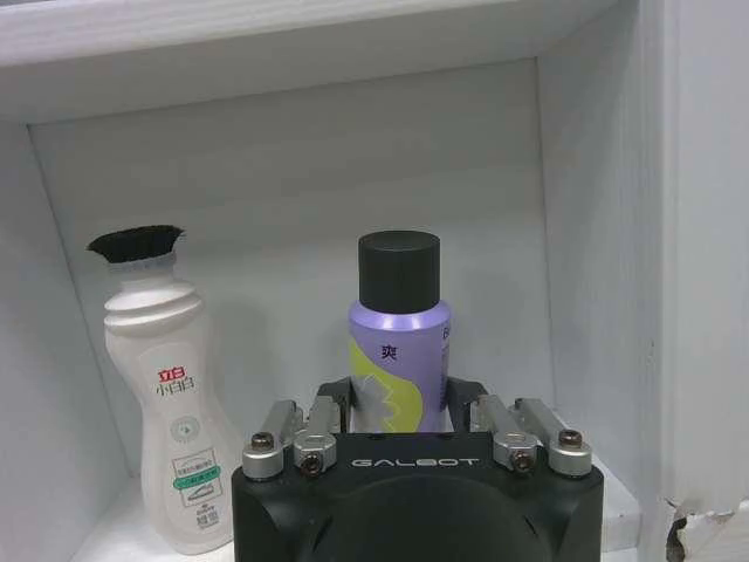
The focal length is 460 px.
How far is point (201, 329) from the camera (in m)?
0.201
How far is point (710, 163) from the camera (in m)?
0.147
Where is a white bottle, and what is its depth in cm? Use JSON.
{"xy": [157, 322], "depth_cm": 18.7}
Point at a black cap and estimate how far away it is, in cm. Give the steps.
Pixel: (142, 242)
Opposite edges: (133, 228), (138, 259)
Size in the image = sqrt((138 - 133)^2 + (259 - 228)^2) = 31 px
True size: about 1.3 cm
Depth = focal length * true size / size in the image = 460 * 1.3 / 31 = 19.3 cm
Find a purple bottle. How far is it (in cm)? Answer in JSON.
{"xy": [399, 319], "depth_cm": 19.0}
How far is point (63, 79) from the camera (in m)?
0.169
